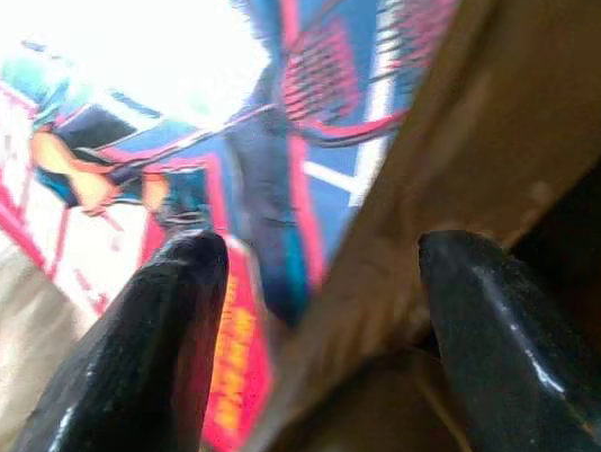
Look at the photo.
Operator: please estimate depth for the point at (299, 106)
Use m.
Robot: The photo places the point at (299, 106) at a depth of 0.112 metres.
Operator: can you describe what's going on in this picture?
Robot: it's a blurry close-up with two dark, shiny gripper fingers poking in from the bottom. behind them on the left is a colorful printed surface with cartoon-like artwork in blue, red and white, and a brown surface runs diagonally along the right. there's a bright glare near the top left.
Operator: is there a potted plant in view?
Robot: no, there isn't one
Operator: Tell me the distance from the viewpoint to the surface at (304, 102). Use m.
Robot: From the lens, the surface at (304, 102) is about 0.112 metres away.
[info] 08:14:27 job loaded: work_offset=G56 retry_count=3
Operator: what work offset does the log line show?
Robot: the work offset is G56.
